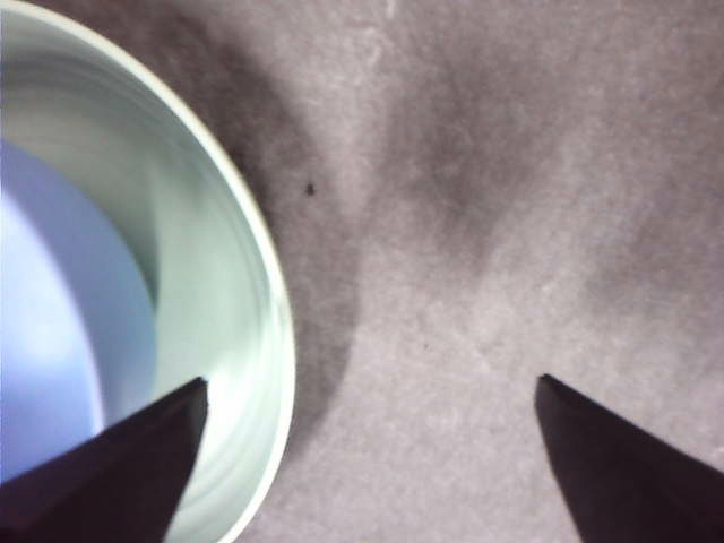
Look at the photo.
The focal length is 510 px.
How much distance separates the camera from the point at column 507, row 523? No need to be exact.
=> I'd estimate 7 in.
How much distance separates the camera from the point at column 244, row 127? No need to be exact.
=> I'd estimate 6 in.
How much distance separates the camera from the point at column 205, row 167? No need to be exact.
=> I'd estimate 6 in.
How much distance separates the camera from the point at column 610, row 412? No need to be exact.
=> I'd estimate 4 in.
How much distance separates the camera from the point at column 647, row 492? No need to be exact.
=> I'd estimate 3 in.
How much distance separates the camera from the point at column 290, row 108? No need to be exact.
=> I'd estimate 6 in.
